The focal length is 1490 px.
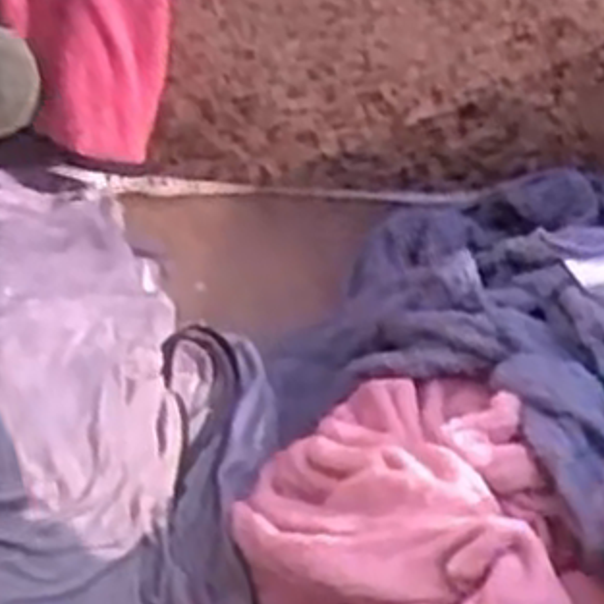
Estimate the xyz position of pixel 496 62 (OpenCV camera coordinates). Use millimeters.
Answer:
(94, -115, 716)

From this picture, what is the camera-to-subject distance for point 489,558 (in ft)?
1.776

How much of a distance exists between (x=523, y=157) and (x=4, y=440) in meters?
0.307

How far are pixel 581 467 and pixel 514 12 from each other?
22.8cm

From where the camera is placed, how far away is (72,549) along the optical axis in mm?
606

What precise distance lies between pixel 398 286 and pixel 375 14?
0.127 meters

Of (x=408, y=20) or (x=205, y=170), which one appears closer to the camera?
(x=408, y=20)

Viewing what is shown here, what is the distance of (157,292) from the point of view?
28.58 inches

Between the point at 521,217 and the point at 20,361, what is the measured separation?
0.900 feet

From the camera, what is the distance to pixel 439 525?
56.2cm

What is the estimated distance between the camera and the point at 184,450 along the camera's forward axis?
654 mm

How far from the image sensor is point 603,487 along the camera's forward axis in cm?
56.9

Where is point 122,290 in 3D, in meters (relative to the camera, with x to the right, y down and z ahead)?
(-0.079, -0.005, 0.668)

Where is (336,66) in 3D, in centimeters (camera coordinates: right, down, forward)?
(1.7, -11.3, 71.8)

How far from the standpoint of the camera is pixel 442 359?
66.3 centimetres

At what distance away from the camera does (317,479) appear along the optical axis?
2.021ft

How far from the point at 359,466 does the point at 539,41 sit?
0.231 m

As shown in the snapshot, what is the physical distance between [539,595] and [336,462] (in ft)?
0.388

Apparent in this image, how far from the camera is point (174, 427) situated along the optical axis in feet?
2.158
